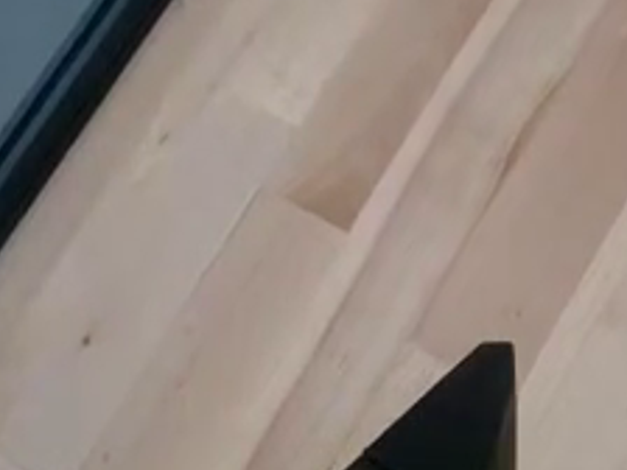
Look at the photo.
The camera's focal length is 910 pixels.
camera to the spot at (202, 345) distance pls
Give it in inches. around 15.1 inches
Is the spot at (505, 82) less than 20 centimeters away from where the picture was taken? no
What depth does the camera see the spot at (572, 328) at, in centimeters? around 32.0 centimeters
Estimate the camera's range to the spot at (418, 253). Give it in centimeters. around 35.6 centimeters
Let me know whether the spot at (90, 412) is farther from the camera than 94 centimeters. no
